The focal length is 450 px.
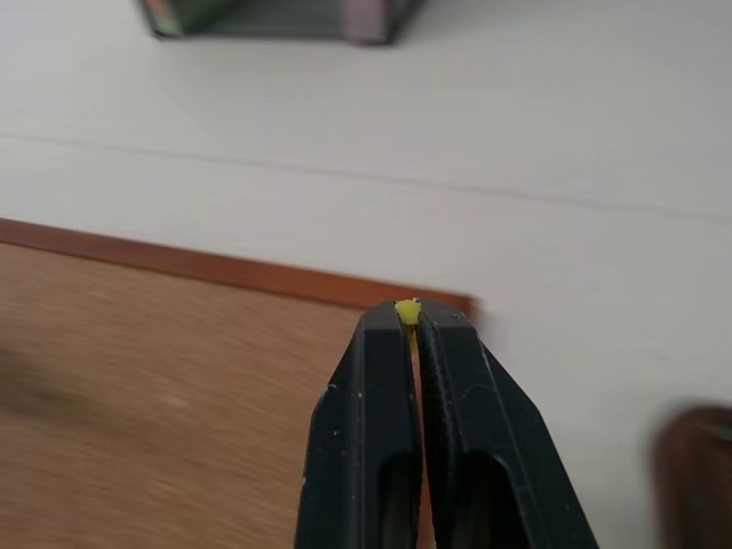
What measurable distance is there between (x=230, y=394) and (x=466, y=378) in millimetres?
144

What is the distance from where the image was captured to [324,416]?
0.210ft

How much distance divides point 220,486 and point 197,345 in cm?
6.7

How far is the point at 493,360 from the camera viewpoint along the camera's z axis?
0.238 feet

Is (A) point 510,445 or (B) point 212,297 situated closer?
(A) point 510,445

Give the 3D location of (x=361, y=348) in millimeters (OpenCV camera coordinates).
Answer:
(0, 12, 72)

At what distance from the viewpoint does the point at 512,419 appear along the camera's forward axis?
0.063m

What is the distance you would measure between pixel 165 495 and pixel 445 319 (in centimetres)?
13.8

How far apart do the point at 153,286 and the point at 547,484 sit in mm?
224

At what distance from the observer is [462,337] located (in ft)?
0.245

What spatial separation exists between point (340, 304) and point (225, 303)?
0.057 m

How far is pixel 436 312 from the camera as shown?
0.280 ft

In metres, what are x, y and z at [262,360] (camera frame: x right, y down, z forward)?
(-0.043, 0.037, 0.197)

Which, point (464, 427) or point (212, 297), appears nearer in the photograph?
point (464, 427)

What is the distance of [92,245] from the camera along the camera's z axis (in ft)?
0.863

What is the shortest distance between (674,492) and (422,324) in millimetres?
131

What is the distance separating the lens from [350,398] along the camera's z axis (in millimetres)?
65

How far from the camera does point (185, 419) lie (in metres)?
0.182

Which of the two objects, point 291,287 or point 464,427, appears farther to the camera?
point 291,287

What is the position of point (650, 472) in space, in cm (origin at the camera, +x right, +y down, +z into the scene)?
(10.1, 6.9, 15.6)

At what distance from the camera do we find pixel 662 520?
0.146 metres
